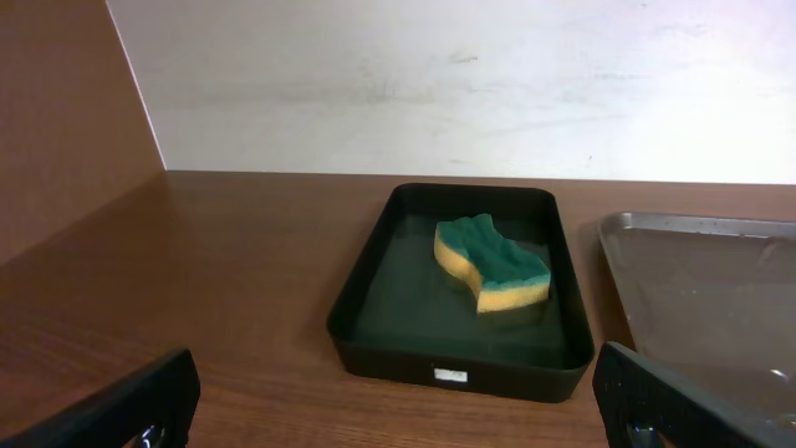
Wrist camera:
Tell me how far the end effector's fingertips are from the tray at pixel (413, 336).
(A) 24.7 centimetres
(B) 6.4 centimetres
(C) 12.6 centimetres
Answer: (A)
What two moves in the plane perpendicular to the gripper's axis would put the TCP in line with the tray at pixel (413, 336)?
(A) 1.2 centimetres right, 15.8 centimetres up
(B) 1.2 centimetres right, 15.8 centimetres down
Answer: (B)
